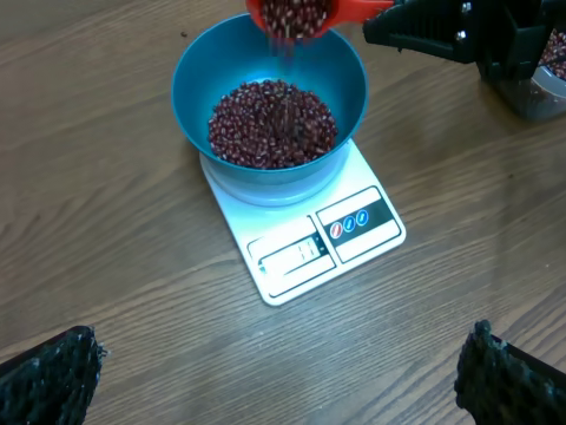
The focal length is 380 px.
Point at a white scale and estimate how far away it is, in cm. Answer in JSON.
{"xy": [316, 224], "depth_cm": 36.6}
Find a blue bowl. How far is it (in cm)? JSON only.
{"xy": [228, 59], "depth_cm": 37.3}
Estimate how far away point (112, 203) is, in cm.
39.5
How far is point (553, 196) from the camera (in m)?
0.401
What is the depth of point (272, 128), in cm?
37.3
